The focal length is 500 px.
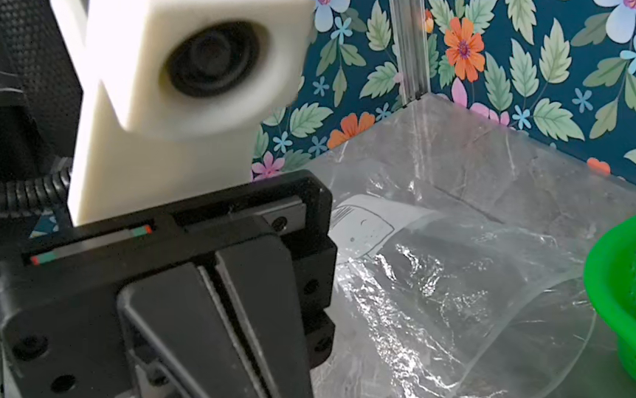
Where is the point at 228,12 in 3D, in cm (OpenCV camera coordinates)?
(-1.4, -2.7, 8.3)

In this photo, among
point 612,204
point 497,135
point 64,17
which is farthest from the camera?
point 497,135

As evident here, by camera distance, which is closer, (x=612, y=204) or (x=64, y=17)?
(x=64, y=17)

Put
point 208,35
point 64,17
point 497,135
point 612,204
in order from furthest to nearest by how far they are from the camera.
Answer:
point 497,135, point 612,204, point 64,17, point 208,35

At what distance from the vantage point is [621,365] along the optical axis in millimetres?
410

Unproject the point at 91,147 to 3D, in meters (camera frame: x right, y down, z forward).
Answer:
(-0.050, -0.010, 0.112)

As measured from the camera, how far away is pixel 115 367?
126 millimetres

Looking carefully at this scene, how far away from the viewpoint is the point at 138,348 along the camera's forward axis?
120mm

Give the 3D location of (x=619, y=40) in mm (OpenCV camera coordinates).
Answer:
(315, -150, 546)

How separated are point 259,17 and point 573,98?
24.78 inches

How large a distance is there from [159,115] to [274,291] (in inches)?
2.22

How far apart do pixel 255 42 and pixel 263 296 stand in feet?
0.204

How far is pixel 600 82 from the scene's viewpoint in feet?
1.913

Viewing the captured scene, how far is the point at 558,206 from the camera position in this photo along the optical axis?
571mm

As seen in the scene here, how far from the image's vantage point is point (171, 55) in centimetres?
8.3

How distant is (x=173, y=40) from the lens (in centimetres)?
8.0

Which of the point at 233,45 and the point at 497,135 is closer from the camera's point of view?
the point at 233,45

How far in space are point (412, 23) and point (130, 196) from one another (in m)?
0.742

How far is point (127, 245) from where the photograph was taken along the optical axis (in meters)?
0.130

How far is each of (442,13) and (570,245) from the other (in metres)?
0.386

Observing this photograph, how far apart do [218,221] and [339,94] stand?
70.7 centimetres

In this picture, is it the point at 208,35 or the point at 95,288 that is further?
the point at 95,288

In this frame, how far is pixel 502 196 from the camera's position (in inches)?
23.82
